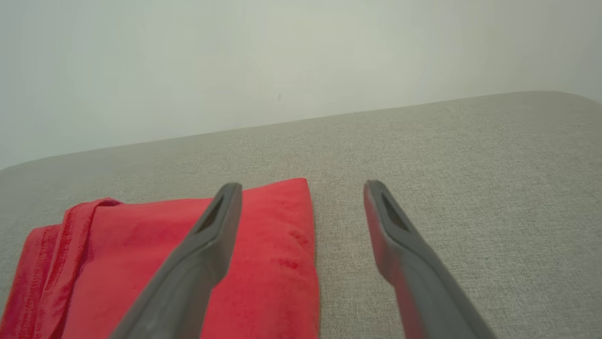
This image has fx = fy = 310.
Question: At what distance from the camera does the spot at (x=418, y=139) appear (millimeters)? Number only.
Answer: 347

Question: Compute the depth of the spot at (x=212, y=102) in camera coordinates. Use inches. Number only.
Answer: 26.2

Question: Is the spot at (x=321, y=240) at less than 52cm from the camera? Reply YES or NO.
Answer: YES.

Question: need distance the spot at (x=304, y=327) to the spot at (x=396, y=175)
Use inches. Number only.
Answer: 6.9

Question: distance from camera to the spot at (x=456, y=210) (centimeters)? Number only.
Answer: 23.9

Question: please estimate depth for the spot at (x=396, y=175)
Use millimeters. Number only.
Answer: 291

